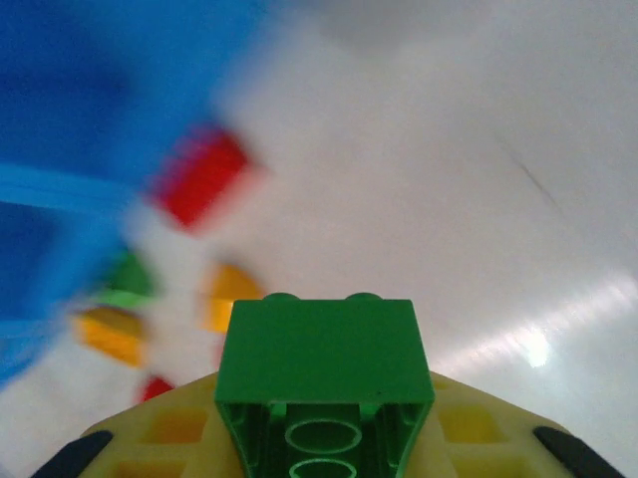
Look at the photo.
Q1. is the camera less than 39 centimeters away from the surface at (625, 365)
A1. yes

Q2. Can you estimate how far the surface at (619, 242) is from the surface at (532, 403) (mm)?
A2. about 99 millimeters

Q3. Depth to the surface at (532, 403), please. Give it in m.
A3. about 0.210 meters

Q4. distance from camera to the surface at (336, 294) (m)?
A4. about 0.235 meters

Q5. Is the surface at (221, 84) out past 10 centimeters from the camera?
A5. yes

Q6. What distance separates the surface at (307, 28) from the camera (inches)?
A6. about 7.3 inches

